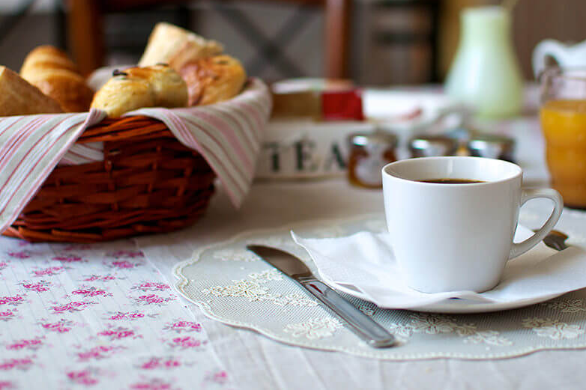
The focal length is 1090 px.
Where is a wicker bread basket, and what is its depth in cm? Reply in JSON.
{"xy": [121, 188], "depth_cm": 79.3}
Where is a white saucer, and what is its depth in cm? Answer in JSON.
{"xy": [451, 303], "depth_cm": 63.9}
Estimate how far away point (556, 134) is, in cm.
91.4
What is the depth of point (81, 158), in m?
0.77
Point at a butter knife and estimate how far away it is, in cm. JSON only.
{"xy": [325, 296], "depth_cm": 68.0}
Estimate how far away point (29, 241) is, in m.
0.81
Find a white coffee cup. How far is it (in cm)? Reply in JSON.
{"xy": [457, 220], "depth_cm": 65.1}
